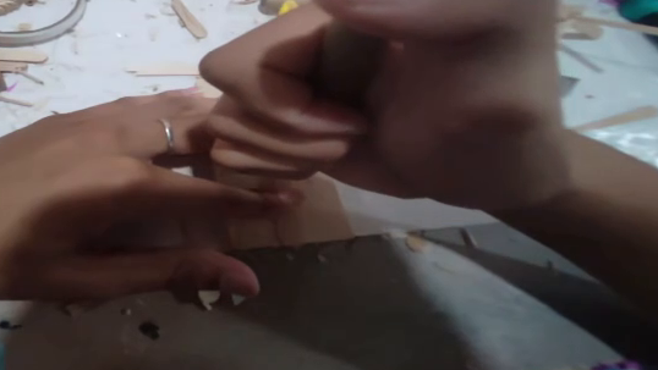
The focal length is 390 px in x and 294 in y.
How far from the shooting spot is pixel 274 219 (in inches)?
7.30

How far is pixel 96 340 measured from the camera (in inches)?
6.47

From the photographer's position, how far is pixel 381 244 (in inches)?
8.84

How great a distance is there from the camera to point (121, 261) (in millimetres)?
129

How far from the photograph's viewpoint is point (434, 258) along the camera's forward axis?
234 mm

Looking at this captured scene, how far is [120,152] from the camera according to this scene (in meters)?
0.124

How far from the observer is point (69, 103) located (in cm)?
16.9

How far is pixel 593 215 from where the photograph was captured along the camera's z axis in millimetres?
144

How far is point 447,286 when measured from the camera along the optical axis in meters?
0.234
